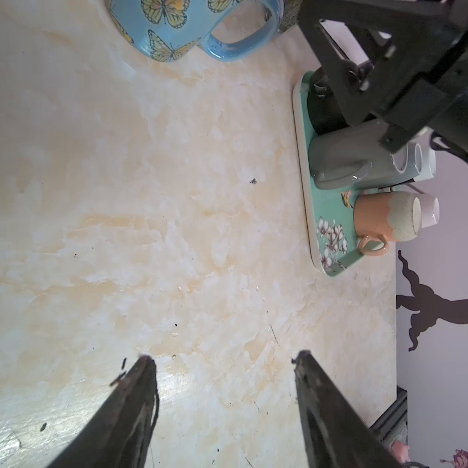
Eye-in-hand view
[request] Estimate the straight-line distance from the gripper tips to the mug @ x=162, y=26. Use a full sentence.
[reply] The mug @ x=162, y=26 sits 226 mm from the gripper's fingertips.
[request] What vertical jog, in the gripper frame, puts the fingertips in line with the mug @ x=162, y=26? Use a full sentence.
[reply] The up/down offset of the mug @ x=162, y=26 from the tool axis, in the end effector's frame, is 124 mm up.
